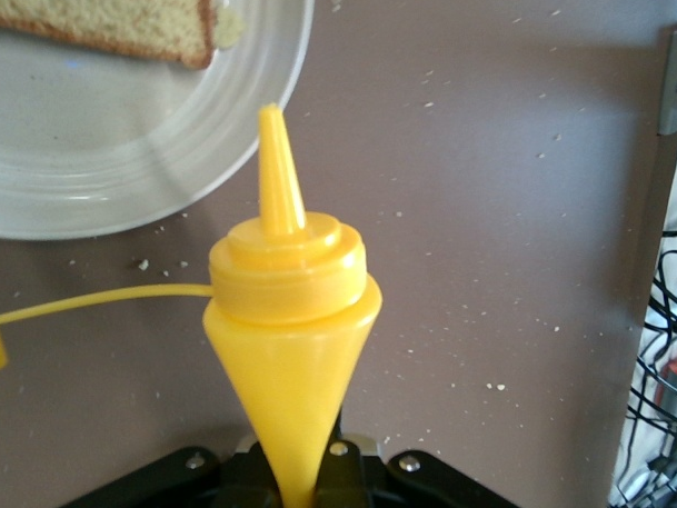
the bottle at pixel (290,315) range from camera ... 10.5 centimeters
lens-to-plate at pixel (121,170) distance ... 19.2 centimeters
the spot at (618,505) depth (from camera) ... 66.1 centimeters
